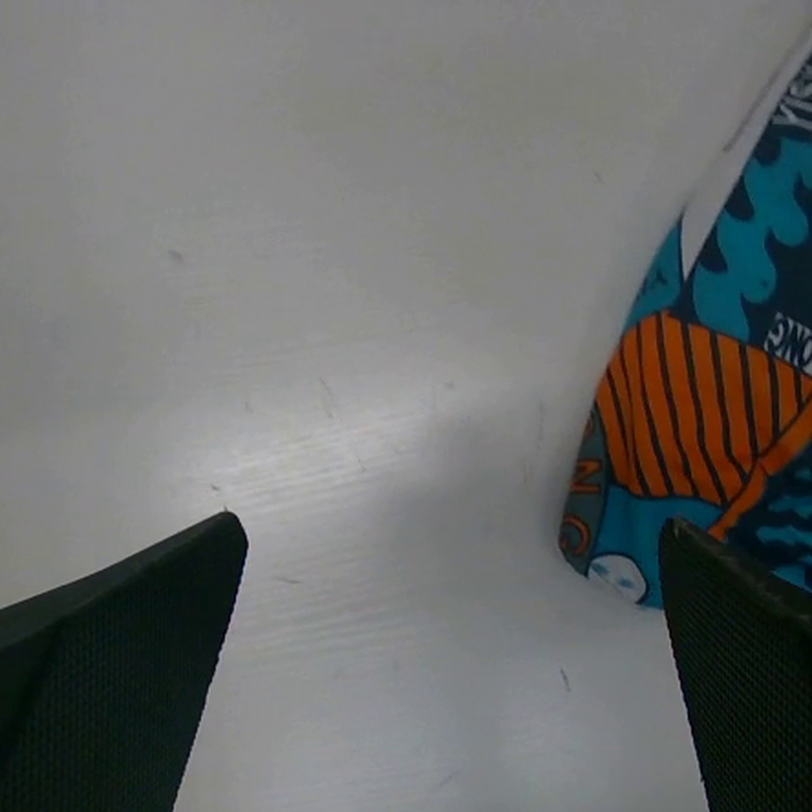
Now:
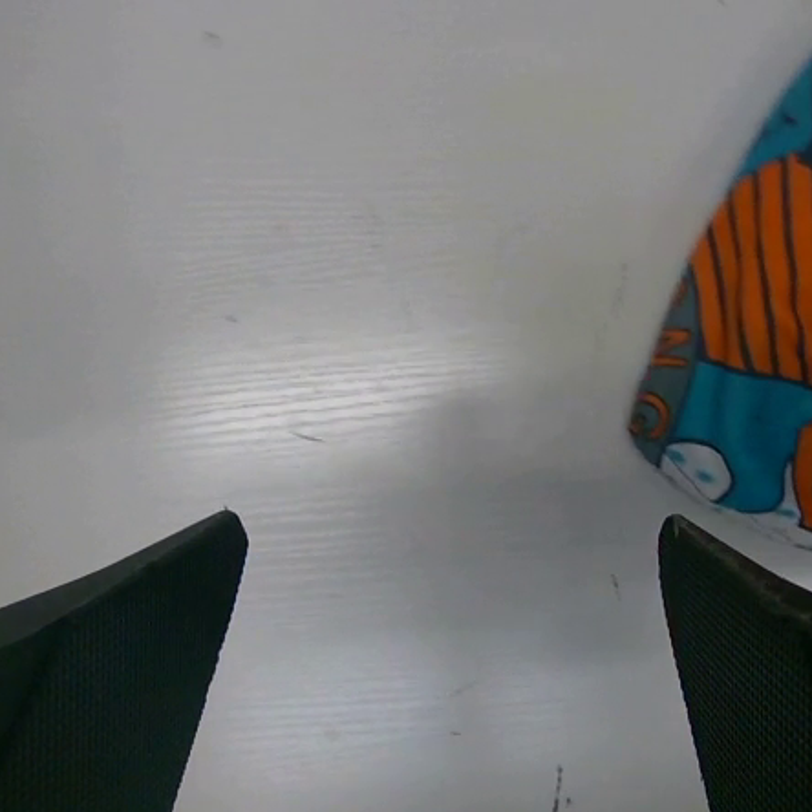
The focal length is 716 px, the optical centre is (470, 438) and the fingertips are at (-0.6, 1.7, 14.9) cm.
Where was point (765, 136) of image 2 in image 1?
[644, 292]
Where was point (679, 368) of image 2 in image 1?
[594, 493]
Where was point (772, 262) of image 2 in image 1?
[655, 402]
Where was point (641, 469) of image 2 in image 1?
[573, 579]
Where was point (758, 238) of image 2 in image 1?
[642, 382]
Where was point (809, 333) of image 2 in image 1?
[692, 459]
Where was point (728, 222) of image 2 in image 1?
[621, 368]
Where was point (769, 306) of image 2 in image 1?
[656, 438]
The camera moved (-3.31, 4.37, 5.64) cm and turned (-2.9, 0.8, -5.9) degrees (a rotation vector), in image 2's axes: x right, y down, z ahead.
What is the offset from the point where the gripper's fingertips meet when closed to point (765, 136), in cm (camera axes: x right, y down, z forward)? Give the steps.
Same point in image 1: (644, 292)
Lens distortion: small
Corrected for the turn = (644, 292) rotated by (2.9, -0.8, 5.9) degrees = (651, 273)
Shift in y = 273 − 136 = 137 px
Pixels from centre = 273 − 438 = -165 px
Depth = (focal length × move down − pixels from centre × move ahead) ÷ shift = (716 × 4.37 − (-165) × 5.64) ÷ 137 = (3128.92 − (-930.6)) ÷ 137 = 4059.52 ÷ 137 = 29.6 cm
Right of the camera ≈ 12.4 cm
Down from the camera ≈ -12.6 cm
Offset = (right, down, depth) − fingertips = (12.4, -12.6, 29.6) − (-0.6, 1.7, 14.9) = (13.0, -14.3, 14.7) cm
Would closing now pinch that exact spot? no
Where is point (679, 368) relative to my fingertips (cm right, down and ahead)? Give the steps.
Same point in image 1: (594, 493)
Lens distortion: small
Corrected for the turn = (594, 493) rotated by (2.9, -0.8, 5.9) degrees = (579, 468)
Shift in x = 579 − 679 = -100 px
Pixels from centre = 579 − 470 = 109 px
Depth = (focal length × move right − pixels from centre × move ahead) ÷ shift = (716 × (-3.31) − 109 × 5.64) ÷ (-100) = (-2369.96 − 614.76) ÷ (-100) = -2984.72 ÷ (-100) = 29.8 cm
Right of the camera = (x − centre x) × depth ÷ focal length = (679 − 470) × 29.8 ÷ 716 = 8.7 cm
Down from the camera = (y − centre y) × depth ÷ focal length = (368 − 438) × 29.8 ÷ 716 = -2.9 cm
Offset = (right, down, depth) − fingertips = (8.7, -2.9, 29.8) − (-0.6, 1.7, 14.9) = (9.3, -4.6, 14.9) cm
Would closing now pinch that exact spot? no
